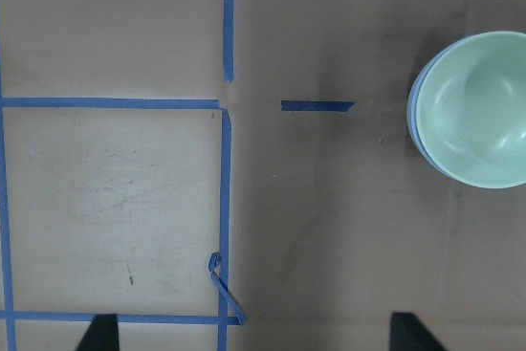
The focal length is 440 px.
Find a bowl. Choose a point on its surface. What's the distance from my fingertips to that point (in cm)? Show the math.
Where the fingertips would meet: at (256, 317), depth ≈ 16.0 cm
Bowl: at (467, 97), depth ≈ 44.4 cm
Forward = object depth - fingertip depth = 44.4 - 16.0 = 28.4 cm
Right of the fingertips ≈ 23.2 cm
Down from the fingertips ≈ -11.8 cm
Straight-line distance = √(forward² + right² + down²) = √(28.4² + 23.2² + (-11.8)²) = 38.5 cm
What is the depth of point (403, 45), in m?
0.444
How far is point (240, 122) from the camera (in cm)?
45.8
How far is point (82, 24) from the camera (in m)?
0.445
